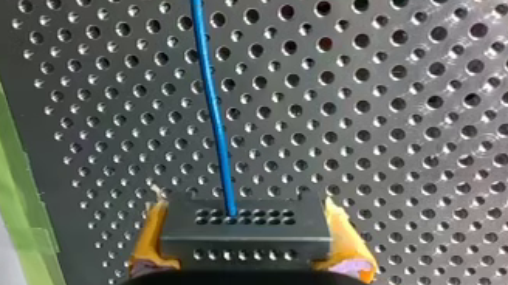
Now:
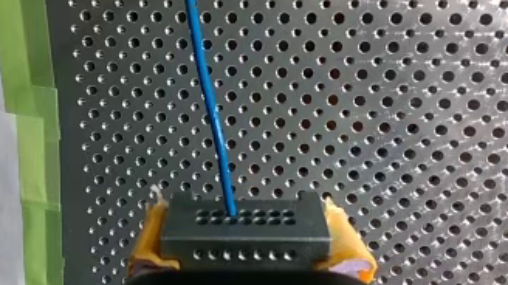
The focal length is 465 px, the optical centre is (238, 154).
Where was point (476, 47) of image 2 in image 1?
out of view
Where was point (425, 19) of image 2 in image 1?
out of view
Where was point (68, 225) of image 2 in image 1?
[18, 108]
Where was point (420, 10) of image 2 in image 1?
out of view
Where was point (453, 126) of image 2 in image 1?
out of view
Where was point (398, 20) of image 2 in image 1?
out of view
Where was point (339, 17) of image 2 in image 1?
out of view
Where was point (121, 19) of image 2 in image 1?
out of view
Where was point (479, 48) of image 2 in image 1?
out of view
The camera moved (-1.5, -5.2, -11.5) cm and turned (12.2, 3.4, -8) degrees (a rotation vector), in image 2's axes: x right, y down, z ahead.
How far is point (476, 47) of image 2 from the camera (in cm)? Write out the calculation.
Same point in image 1: out of view, so can't triangulate
Depth ≈ 33.3 cm
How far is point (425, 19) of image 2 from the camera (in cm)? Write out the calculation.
Same point in image 1: out of view, so can't triangulate
Depth ≈ 33.6 cm
